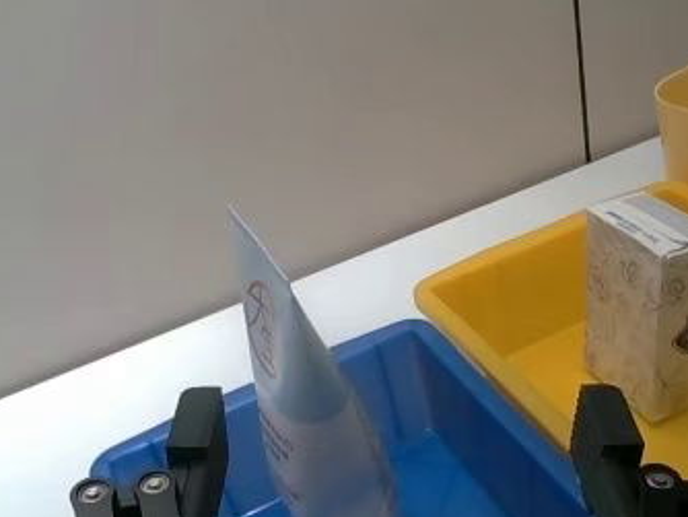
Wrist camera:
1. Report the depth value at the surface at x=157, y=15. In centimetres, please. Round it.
46 centimetres.
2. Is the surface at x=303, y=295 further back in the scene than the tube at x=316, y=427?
Yep.
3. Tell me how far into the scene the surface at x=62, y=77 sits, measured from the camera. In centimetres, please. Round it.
46 centimetres.
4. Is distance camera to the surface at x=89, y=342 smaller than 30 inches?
Yep.
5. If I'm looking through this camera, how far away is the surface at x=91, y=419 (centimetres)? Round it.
48 centimetres.
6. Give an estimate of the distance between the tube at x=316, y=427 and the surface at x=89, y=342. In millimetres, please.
309 millimetres.
